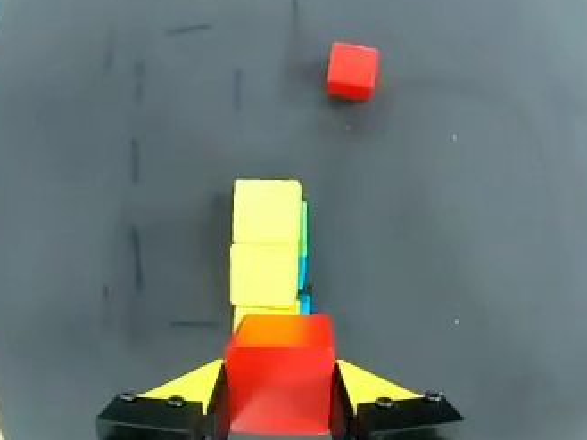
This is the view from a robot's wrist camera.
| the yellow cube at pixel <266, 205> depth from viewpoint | 17.5 centimetres |
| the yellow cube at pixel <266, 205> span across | 3.1 centimetres |
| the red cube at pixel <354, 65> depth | 22.8 centimetres |
